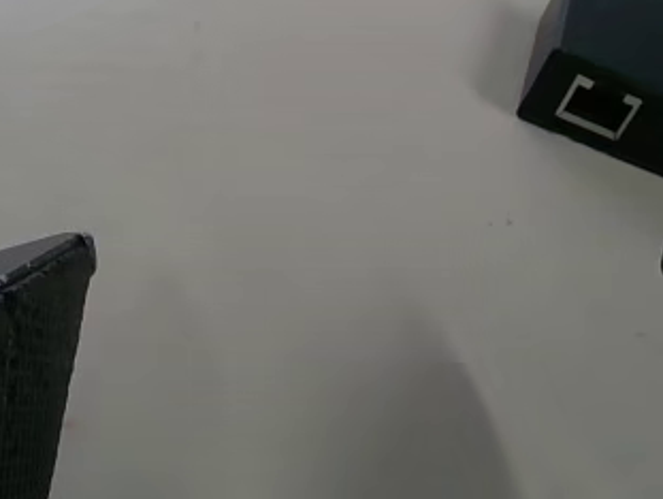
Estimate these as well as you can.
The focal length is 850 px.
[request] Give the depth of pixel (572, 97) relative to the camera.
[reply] 0.17m or so.
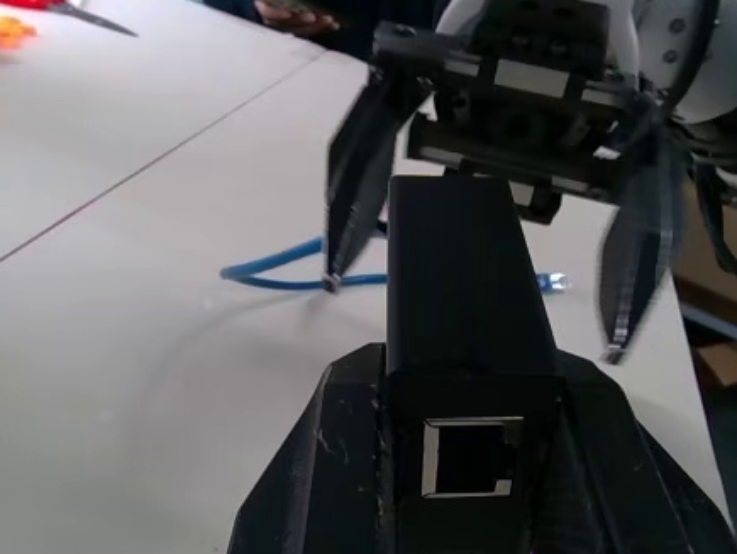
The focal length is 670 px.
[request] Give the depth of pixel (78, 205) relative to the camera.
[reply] 0.37m or so.
